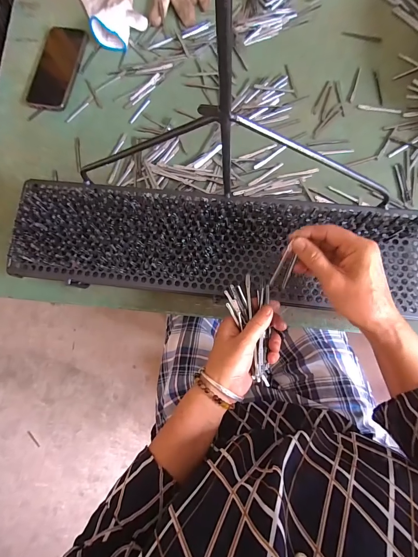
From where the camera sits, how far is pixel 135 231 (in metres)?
0.400

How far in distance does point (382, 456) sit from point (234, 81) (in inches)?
23.31

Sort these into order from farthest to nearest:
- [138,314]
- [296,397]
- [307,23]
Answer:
[138,314]
[307,23]
[296,397]

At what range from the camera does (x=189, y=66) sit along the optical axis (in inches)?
20.41

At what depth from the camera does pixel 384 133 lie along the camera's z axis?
474mm

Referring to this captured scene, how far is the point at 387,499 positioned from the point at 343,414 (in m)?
0.191

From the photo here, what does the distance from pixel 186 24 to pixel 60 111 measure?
0.280m

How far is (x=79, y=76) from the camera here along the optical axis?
0.534m

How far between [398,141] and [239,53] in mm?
313

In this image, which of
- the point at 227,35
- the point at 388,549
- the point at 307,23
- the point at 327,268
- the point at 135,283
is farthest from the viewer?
the point at 307,23

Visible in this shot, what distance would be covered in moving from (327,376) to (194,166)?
0.401m

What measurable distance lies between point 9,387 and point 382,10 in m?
1.491

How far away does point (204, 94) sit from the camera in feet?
1.676

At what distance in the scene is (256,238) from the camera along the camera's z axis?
1.289 feet

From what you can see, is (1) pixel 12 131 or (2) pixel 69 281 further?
(1) pixel 12 131

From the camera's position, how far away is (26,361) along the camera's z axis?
1.087m

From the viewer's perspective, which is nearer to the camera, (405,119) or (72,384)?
(405,119)

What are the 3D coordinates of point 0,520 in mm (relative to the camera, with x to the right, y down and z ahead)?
(-757, 880, 1051)

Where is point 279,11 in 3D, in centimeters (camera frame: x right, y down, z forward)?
(12.7, -47.8, 51.8)

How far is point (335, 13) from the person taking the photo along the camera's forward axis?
514 millimetres

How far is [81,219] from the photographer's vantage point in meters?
0.407

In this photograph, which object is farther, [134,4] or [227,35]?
[134,4]

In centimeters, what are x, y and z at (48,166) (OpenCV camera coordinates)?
(-28.6, -20.0, 51.5)
